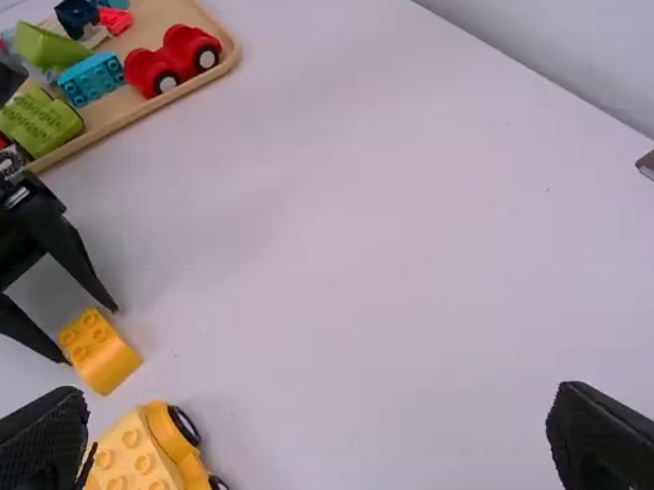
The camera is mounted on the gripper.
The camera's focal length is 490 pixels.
[request] What distance separates the point at (50, 412) from the camera?
(a) 25 cm
(b) 8 cm
(c) 14 cm
[reply] (b)
[request] Estimate the camera's range to the point at (348, 340).
(a) 17 cm
(b) 31 cm
(c) 55 cm
[reply] (b)
[request] Depth estimate for the point at (597, 267), please.
(a) 30 cm
(b) 19 cm
[reply] (a)
